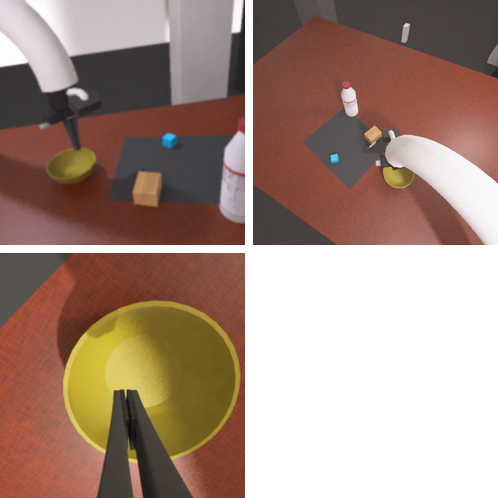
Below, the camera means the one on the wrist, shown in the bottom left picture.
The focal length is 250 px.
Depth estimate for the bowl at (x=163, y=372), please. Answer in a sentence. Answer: The bowl at (x=163, y=372) sits about 20.3 cm away.
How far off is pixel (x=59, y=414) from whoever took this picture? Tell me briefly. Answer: Estimated at 21.5 cm.
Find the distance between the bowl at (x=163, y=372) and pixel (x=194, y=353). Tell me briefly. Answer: About 2.8 cm, straight-line.
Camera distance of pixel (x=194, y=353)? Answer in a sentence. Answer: Pixel (x=194, y=353) sits about 19.0 cm away.
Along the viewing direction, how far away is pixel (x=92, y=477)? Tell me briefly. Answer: 24.1 cm from the camera.
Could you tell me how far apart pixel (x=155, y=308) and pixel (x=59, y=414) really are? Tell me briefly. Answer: Close to 12.0 cm.
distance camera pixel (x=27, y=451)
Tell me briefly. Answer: Around 22.6 cm.
